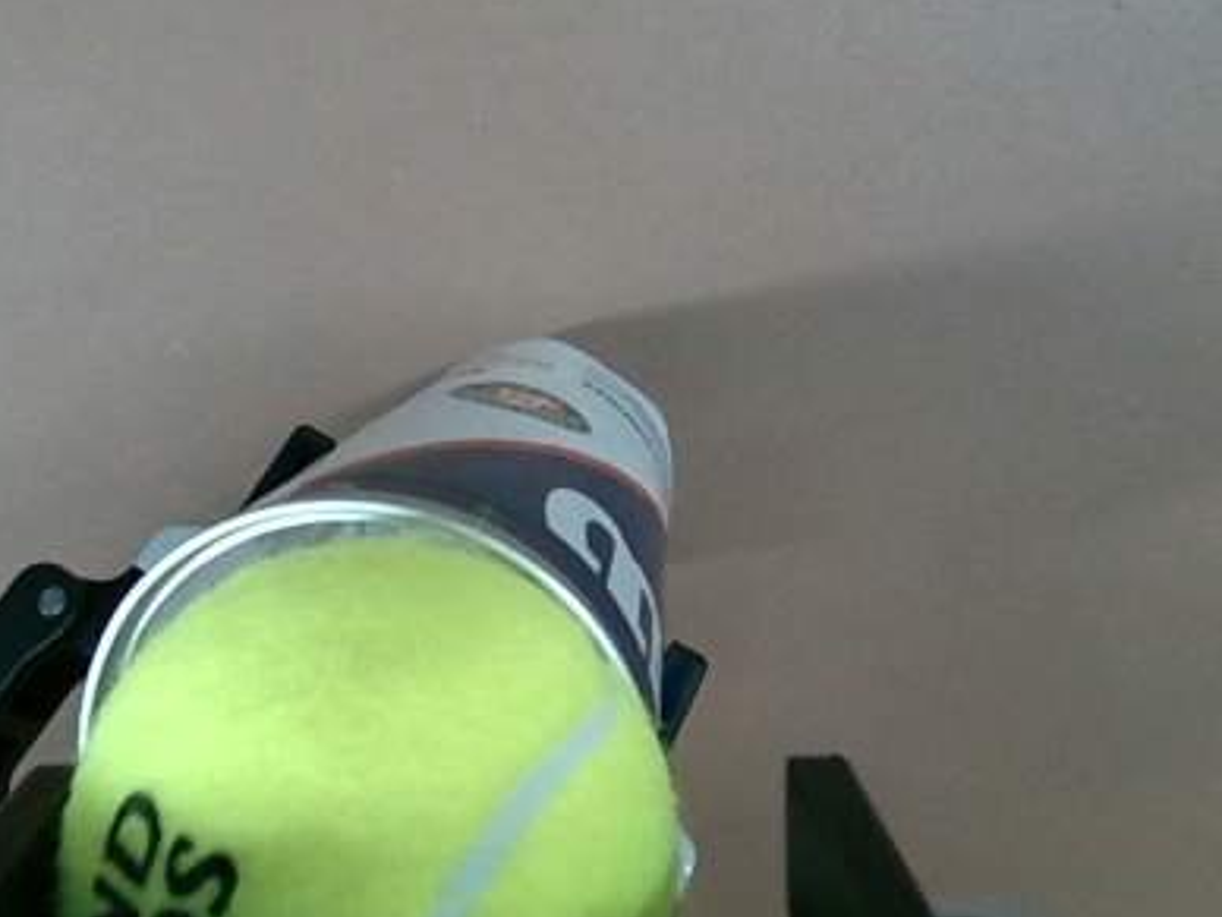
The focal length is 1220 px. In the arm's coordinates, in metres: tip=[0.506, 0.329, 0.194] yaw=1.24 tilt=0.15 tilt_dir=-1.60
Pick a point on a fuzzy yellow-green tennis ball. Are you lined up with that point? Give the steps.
Fuzzy yellow-green tennis ball: at (373, 817)
Spot straight below the gripper: (443, 786)
Error right in the picture ≈ 0.002 m
Error up in the picture ≈ 0.021 m (as if seen from straight overhead; perspective puts the point's pixel below the landing spot)
Picture right, in the arm's axes = (cos(yaw), sin(yaw)) = (cos(1.24), sin(1.24)) = (0.325, 0.946)
Picture up, in the arm's axes = (-sin(yaw), cos(yaw)) = (-0.946, 0.325)
Move = error right × picture right + error up × picture up = 0.002 × (0.325, 0.946) + 0.021 × (-0.946, 0.325) = (-0.019, 0.009) m
New position = tip + move = (0.506, 0.329) + (-0.019, 0.009) = (0.487, 0.338) m
Length of the move = √((-0.019)² + 0.009²) = 0.021 m
Lined up (within 0.02 m)? 0.021 ≥ 0.02, so no
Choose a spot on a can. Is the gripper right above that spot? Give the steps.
Can: at (527, 461)
Spot straight below the gripper: (443, 786)
Error right in the picture ≈ 0.009 m
Error up in the picture ≈ 0.039 m
Picture right, in the arm's axes = (cos(yaw), sin(yaw)) = (cos(1.24), sin(1.24)) = (0.325, 0.946)
Picture up, in the arm's axes = (-sin(yaw), cos(yaw)) = (-0.946, 0.325)
Move = error right × picture right + error up × picture up = 0.009 × (0.325, 0.946) + 0.039 × (-0.946, 0.325) = (-0.034, 0.021) m
New position = tip + move = (0.506, 0.329) + (-0.034, 0.021) = (0.472, 0.350) m
Length of the move = √((-0.034)² + 0.021²) = 0.040 m
Lined up (within 0.02 m)? 0.040 ≥ 0.02, so no
